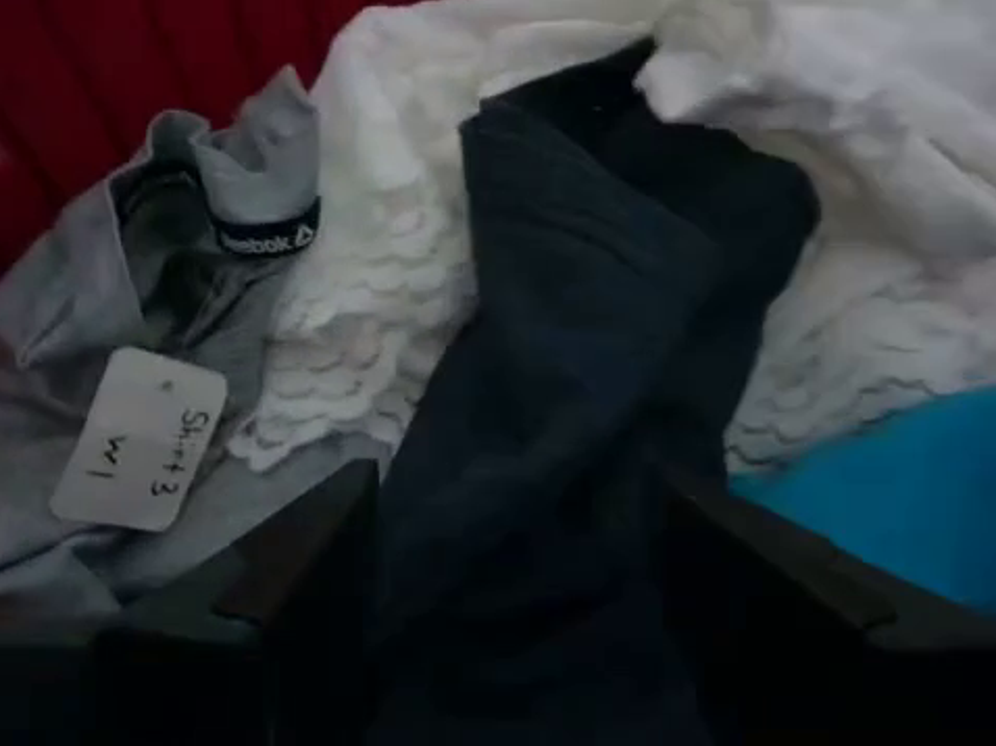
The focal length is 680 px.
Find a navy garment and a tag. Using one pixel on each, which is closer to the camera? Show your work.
Navy garment: pixel (644, 224), depth ≈ 16.8 cm
Tag: pixel (159, 401), depth ≈ 20.0 cm
Comparison: 16.8 < 20.0
Answer: navy garment
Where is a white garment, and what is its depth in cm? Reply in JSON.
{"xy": [951, 296], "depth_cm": 20.5}
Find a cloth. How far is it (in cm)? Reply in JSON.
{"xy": [151, 276], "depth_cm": 21.2}
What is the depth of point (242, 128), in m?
0.21
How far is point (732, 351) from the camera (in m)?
0.18
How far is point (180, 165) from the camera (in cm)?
20.6
